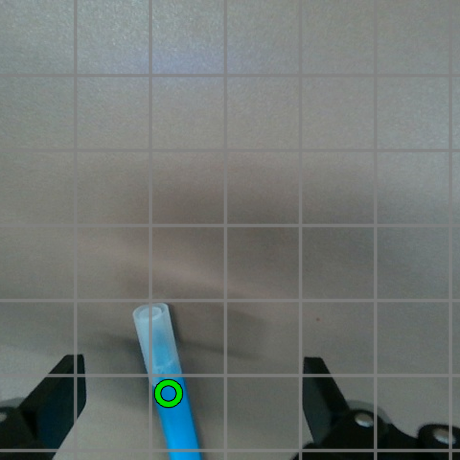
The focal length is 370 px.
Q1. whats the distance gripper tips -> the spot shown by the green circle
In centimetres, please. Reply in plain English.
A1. approx 2.0cm

